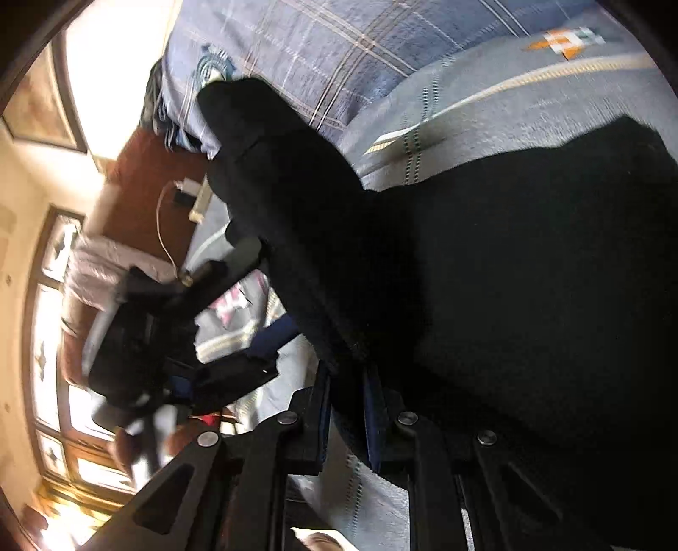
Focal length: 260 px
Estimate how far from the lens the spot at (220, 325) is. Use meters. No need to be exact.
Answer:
0.39
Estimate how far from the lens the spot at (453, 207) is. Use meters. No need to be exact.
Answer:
0.13
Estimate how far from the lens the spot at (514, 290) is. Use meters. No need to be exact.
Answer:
0.10
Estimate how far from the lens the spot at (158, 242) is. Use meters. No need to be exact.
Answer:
0.53
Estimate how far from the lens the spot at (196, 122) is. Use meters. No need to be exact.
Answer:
0.42
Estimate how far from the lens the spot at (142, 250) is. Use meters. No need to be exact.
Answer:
0.51
